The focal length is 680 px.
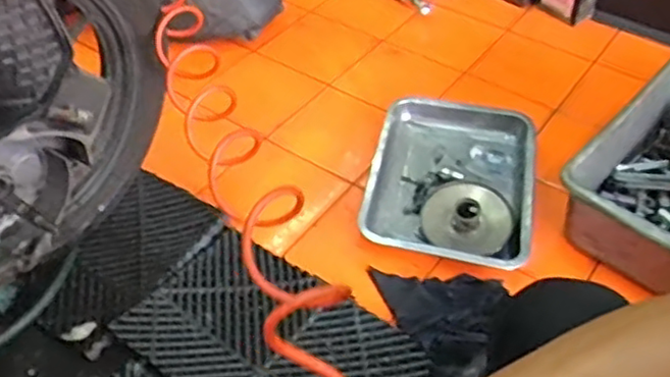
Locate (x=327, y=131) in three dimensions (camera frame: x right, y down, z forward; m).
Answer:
(-0.014, -0.110, 1.303)

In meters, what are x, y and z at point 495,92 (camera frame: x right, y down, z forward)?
(0.327, -0.198, 1.383)

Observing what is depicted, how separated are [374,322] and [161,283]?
321 millimetres

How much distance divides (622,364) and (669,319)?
4.3cm

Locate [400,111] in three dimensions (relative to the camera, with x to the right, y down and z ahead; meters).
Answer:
(0.120, -0.142, 1.242)

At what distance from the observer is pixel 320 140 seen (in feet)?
4.261

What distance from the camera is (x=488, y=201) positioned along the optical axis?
1086 mm

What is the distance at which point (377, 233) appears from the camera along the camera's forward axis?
41.20 inches

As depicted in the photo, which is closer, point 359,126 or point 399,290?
point 399,290

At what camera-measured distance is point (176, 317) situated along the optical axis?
3.202 ft

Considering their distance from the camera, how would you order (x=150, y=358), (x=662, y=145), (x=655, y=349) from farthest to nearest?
(x=662, y=145) → (x=150, y=358) → (x=655, y=349)

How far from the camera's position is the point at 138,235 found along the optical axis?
3.579ft

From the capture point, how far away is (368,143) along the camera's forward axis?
50.98 inches

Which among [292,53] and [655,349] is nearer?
[655,349]

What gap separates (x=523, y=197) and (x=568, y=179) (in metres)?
0.169

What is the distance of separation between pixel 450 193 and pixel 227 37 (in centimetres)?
60.5

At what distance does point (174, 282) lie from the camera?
1.013 m

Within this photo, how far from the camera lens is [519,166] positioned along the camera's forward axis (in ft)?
3.929

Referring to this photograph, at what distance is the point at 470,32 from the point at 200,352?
0.939 meters

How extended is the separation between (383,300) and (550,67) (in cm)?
70.9

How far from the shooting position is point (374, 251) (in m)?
1.066

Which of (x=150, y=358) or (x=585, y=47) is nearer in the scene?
(x=150, y=358)

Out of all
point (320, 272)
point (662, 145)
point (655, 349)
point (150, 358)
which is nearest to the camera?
point (655, 349)
